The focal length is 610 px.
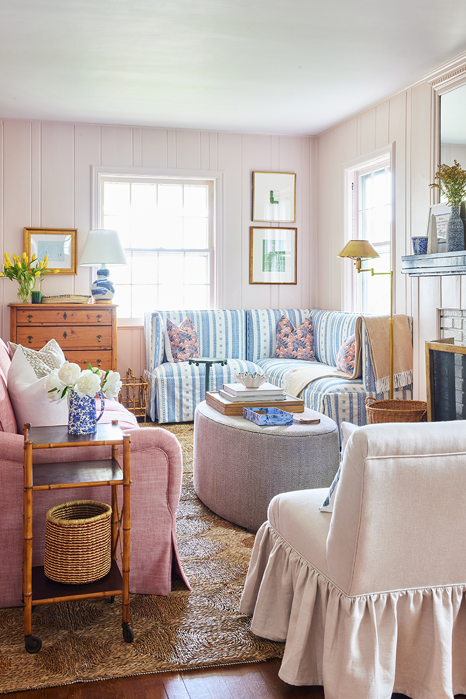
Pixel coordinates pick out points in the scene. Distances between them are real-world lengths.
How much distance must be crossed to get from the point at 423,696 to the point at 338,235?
502cm

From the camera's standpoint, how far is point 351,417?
175 inches

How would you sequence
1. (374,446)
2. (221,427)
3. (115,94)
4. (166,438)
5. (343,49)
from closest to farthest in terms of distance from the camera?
1. (374,446)
2. (166,438)
3. (221,427)
4. (343,49)
5. (115,94)

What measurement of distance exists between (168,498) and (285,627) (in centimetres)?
66

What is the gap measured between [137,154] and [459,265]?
141 inches

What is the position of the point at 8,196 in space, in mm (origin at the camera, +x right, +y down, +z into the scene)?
(-2165, -1474, 5863)

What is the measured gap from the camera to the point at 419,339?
4668mm

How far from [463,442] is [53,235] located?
5216 mm

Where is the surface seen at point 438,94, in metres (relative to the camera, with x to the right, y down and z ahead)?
(1.50, -1.85, 4.42)

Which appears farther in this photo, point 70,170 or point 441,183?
point 70,170

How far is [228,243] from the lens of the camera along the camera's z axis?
6.43 m

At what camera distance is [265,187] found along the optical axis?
256 inches

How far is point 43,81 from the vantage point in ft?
15.5

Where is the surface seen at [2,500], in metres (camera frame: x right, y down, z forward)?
(-0.80, 0.53, 2.12)

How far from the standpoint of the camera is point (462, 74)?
13.6 ft

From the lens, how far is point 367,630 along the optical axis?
1.55 meters

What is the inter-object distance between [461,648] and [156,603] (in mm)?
1078

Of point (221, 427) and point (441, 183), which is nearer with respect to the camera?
point (221, 427)

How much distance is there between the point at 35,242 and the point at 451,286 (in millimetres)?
3906

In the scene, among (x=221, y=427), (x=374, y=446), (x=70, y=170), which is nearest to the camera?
(x=374, y=446)

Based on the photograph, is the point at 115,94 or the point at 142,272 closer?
the point at 115,94

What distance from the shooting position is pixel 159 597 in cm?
229

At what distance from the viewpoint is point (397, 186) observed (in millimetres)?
4992
